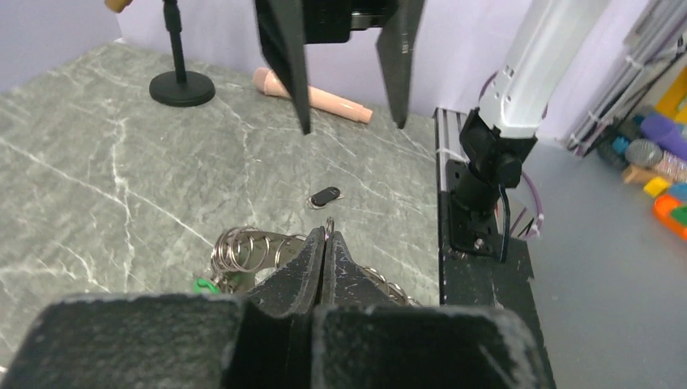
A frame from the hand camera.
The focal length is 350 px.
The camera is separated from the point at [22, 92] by 0.556 metres.
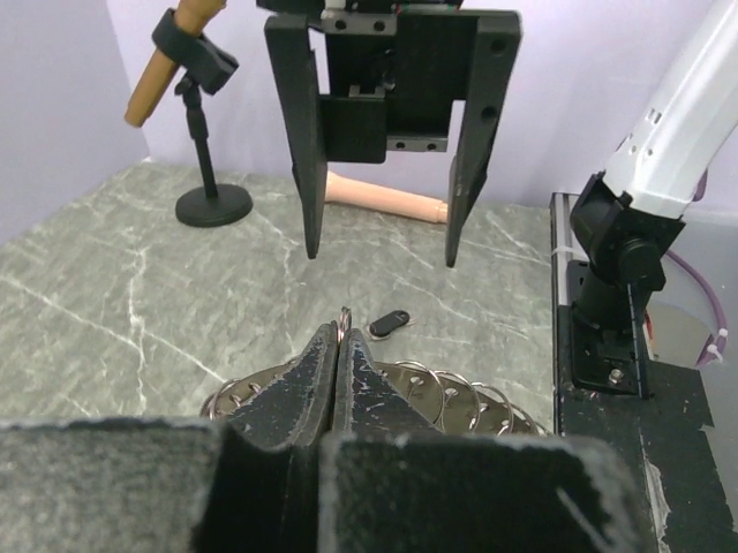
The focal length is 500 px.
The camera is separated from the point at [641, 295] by 0.457 metres.
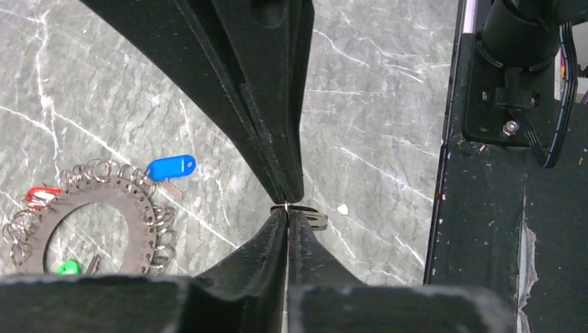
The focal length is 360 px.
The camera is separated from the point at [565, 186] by 0.275 metres.
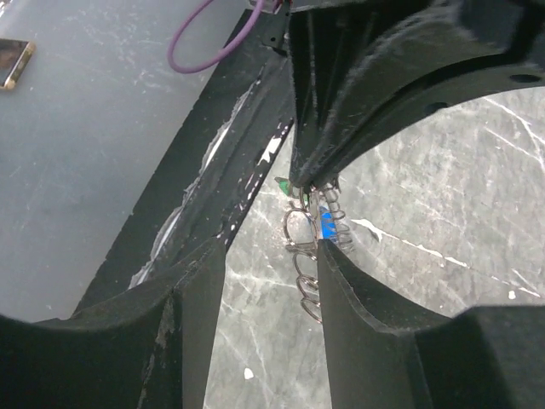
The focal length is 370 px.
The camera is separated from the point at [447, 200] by 0.352 metres.
